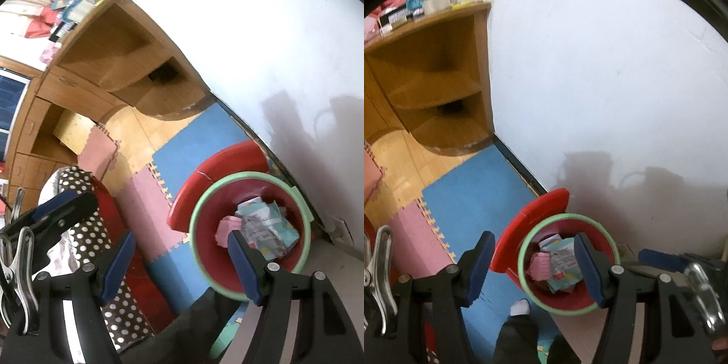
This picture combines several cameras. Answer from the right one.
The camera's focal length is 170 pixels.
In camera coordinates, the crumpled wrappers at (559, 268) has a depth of 18.6 inches.
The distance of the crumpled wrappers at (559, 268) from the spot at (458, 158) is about 33.5 inches.
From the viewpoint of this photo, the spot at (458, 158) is 37.4 inches away.
